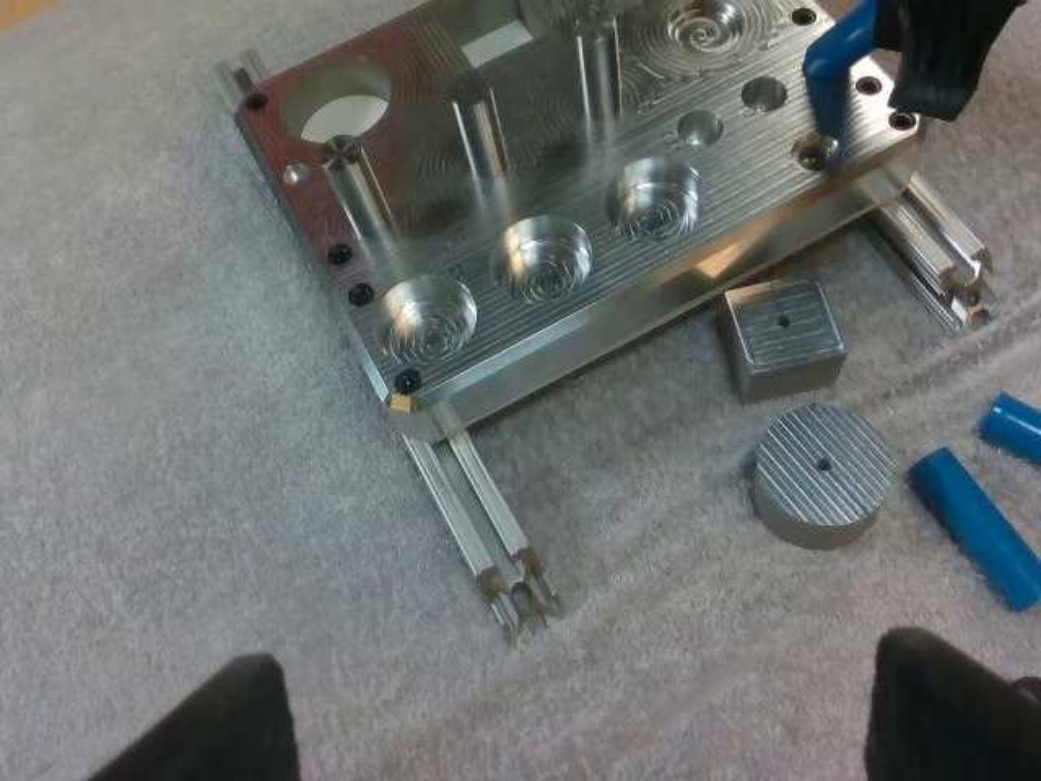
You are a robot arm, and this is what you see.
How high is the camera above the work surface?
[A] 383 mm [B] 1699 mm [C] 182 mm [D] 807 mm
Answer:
[A] 383 mm
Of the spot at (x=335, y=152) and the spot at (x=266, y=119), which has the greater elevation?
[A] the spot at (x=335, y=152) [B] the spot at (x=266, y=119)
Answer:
[A] the spot at (x=335, y=152)
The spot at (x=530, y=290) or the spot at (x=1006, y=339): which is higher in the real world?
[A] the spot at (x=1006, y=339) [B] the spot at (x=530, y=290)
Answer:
[B] the spot at (x=530, y=290)
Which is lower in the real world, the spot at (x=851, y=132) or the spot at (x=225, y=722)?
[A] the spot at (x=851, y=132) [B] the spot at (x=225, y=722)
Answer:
[A] the spot at (x=851, y=132)
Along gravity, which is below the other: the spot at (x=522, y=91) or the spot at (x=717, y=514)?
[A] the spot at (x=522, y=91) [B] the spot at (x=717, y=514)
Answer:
[B] the spot at (x=717, y=514)
